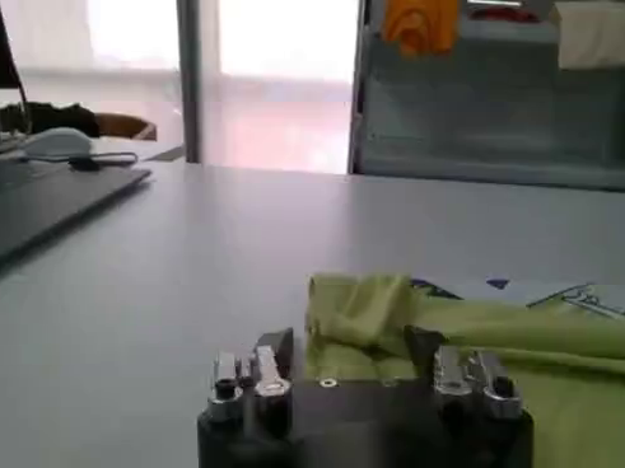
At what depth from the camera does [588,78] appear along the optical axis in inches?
54.46

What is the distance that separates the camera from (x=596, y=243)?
409 mm

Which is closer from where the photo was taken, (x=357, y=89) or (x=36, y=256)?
(x=36, y=256)

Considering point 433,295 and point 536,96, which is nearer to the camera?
point 433,295

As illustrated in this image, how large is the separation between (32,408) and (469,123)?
5.023 feet

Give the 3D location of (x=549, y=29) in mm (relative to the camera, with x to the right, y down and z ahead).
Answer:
(607, -523, 1054)

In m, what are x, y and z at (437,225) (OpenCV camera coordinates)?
(0.132, -0.009, 0.440)

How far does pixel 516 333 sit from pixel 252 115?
1686mm

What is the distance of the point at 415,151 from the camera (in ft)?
4.195

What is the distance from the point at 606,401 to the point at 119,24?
203.4cm

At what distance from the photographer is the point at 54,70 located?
1.828 m

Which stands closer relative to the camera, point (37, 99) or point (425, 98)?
point (425, 98)

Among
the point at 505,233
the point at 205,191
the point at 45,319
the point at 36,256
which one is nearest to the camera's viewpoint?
the point at 45,319

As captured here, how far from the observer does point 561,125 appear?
1442 mm

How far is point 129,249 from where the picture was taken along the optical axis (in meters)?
0.344

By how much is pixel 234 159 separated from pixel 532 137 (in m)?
1.185

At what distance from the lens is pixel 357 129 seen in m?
1.065

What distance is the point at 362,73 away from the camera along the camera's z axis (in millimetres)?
1023

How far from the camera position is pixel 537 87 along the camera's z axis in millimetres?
1409

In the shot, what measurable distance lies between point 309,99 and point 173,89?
0.588 meters

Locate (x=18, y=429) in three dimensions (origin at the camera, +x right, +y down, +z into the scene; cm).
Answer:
(-11.7, 7.8, 16.9)

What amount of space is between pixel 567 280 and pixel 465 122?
1276 millimetres

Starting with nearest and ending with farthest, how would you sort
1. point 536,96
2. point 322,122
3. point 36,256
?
point 36,256 → point 536,96 → point 322,122
